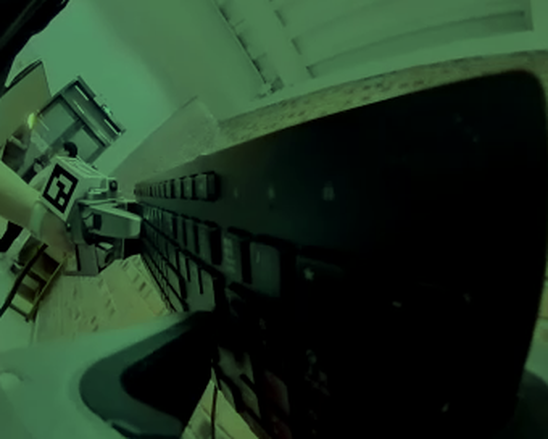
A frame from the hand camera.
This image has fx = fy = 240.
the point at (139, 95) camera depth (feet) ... 15.3
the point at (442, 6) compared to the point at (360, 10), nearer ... point at (442, 6)
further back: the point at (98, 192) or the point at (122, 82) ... point at (122, 82)
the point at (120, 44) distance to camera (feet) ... 12.6
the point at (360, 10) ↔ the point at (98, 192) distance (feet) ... 5.5
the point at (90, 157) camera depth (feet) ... 15.9
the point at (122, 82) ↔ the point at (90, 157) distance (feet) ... 5.8
